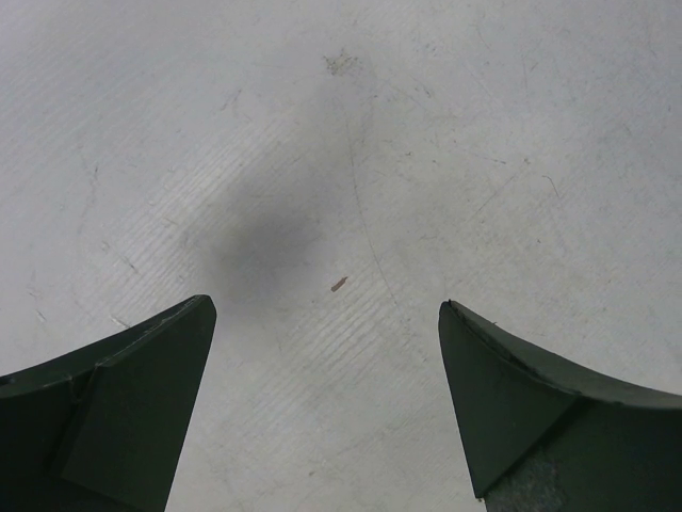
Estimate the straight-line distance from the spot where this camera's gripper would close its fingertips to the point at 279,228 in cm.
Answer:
10.8

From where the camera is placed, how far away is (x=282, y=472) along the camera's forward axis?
0.265 meters

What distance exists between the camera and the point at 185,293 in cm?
24.1

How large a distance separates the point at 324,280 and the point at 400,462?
0.136 m

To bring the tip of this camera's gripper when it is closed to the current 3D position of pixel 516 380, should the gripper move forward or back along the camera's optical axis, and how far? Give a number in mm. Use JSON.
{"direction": "back", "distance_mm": 65}

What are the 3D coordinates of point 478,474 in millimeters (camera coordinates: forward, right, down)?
(107, 36, 55)

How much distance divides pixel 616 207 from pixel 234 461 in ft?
1.003

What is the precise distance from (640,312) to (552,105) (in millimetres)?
164

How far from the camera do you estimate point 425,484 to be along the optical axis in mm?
286

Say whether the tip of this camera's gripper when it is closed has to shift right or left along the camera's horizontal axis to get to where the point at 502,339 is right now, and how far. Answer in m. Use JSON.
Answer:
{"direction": "right", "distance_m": 0.046}

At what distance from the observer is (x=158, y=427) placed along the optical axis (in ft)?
0.353

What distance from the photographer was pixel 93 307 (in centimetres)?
23.2

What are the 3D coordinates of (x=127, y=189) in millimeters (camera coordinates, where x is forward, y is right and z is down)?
(229, -116, -39)

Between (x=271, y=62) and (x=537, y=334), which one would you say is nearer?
(x=271, y=62)

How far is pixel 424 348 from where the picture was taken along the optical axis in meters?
0.274

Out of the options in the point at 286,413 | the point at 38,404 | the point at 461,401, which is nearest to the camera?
the point at 38,404

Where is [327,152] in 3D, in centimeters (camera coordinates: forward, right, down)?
(24.7, -0.7, -6.4)

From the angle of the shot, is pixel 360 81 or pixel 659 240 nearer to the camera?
pixel 360 81

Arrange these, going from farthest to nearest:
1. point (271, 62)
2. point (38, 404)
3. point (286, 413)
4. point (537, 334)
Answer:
point (537, 334) → point (286, 413) → point (271, 62) → point (38, 404)

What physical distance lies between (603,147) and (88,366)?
31.9 cm

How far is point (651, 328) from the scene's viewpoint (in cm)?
30.6

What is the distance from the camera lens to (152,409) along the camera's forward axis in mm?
104

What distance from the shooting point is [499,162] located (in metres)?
0.269

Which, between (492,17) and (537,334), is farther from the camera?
(537,334)

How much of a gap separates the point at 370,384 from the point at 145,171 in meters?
0.185

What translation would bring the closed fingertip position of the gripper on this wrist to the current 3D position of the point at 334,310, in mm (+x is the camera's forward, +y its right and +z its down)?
(110, 2, 14)

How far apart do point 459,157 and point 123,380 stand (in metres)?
0.231
